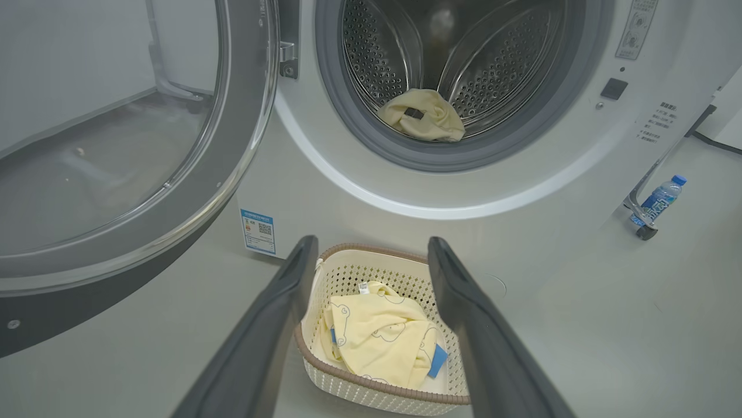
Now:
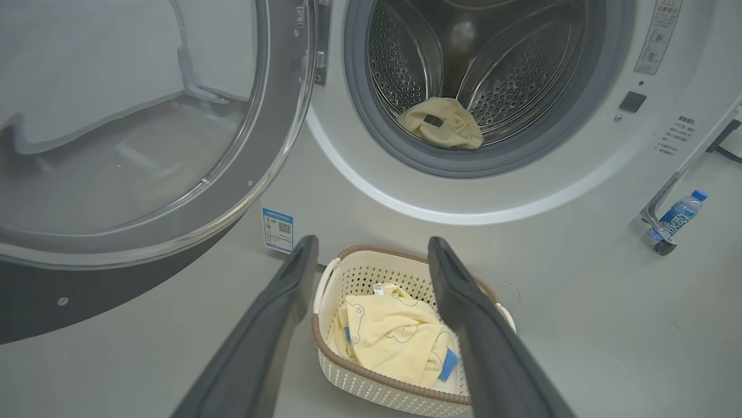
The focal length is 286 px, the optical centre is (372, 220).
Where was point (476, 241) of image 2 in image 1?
[462, 236]
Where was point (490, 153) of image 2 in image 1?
[472, 145]
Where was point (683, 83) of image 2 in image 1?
[664, 68]
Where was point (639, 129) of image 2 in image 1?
[621, 117]
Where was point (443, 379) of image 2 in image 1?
[432, 376]
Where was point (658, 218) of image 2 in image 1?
[639, 204]
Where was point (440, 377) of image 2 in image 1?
[429, 374]
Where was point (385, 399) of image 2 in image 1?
[373, 401]
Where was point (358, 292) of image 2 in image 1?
[344, 292]
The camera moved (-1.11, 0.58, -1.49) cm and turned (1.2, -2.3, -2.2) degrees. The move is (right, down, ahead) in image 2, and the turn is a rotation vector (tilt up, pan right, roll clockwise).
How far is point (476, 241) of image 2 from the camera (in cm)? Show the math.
Match in image 1: (462, 236)
Lens distortion: small
With the camera's turn undone = (462, 236) rotated by (-1.2, 2.3, 2.2) degrees = (474, 246)
Disparity in y = 246 - 241 = 5 px, too small to triangulate
Depth ≈ 48.8 cm
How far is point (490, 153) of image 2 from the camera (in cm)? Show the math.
Match in image 1: (472, 145)
Lens distortion: small
With the camera's turn undone = (472, 145) rotated by (-1.2, 2.3, 2.2) degrees = (487, 154)
Disparity in x = 487 - 490 = -3 px, too small to triangulate
Depth ≈ 43.1 cm
